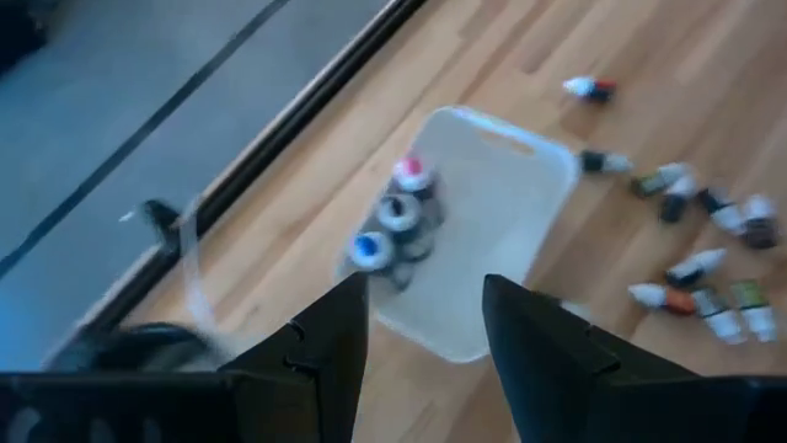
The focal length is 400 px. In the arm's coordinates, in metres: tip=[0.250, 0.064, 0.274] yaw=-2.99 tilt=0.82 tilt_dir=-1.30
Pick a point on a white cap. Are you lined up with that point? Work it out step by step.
White cap: at (648, 293)
Spot straight below the gripper: (449, 382)
Error right in the image ≈ 0.177 m
Error up in the image ≈ 0.066 m
Image right, in the arm's axes = (cos(yaw), sin(yaw)) = (cos(-2.99), sin(-2.99)) = (-0.989, -0.151)
Image up, in the arm's axes = (-sin(yaw), cos(yaw)) = (0.151, -0.989)
Move = error right * image right + error up * image up = 0.177 * (-0.989, -0.151) + 0.066 * (0.151, -0.989) = (-0.165, -0.092) m
New position = tip + move = (0.250, 0.064) + (-0.165, -0.092) = (0.085, -0.028) m
Distance to move = sqrt((-0.165)^2 + (-0.092)^2) = 0.189 m
Lined up (within 0.02 m)? 0.189 >= 0.02, so no
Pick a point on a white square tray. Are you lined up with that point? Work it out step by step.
White square tray: at (507, 170)
Spot straight below the gripper: (449, 382)
Error right in the image ≈ 0.070 m
Error up in the image ≈ 0.194 m
Image right, in the arm's axes = (cos(yaw), sin(yaw)) = (cos(-2.99), sin(-2.99)) = (-0.989, -0.151)
Image up, in the arm's axes = (-sin(yaw), cos(yaw)) = (0.151, -0.989)
Move = error right * image right + error up * image up = 0.070 * (-0.989, -0.151) + 0.194 * (0.151, -0.989) = (-0.040, -0.202) m
New position = tip + move = (0.250, 0.064) + (-0.040, -0.202) = (0.210, -0.138) m
Distance to move = sqrt((-0.040)^2 + (-0.202)^2) = 0.206 m
Lined up (within 0.02 m)? 0.206 >= 0.02, so no
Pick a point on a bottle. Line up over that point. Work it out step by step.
Bottle: at (684, 275)
Spot straight below the gripper: (449, 382)
Error right in the image ≈ 0.206 m
Error up in the image ≈ 0.080 m
Image right, in the arm's axes = (cos(yaw), sin(yaw)) = (cos(-2.99), sin(-2.99)) = (-0.989, -0.151)
Image up, in the arm's axes = (-sin(yaw), cos(yaw)) = (0.151, -0.989)
Move = error right * image right + error up * image up = 0.206 * (-0.989, -0.151) + 0.080 * (0.151, -0.989) = (-0.192, -0.110) m
New position = tip + move = (0.250, 0.064) + (-0.192, -0.110) = (0.058, -0.046) m
Distance to move = sqrt((-0.192)^2 + (-0.110)^2) = 0.221 m
Lined up to begin with (within 0.02 m)? 0.221 >= 0.02, so no
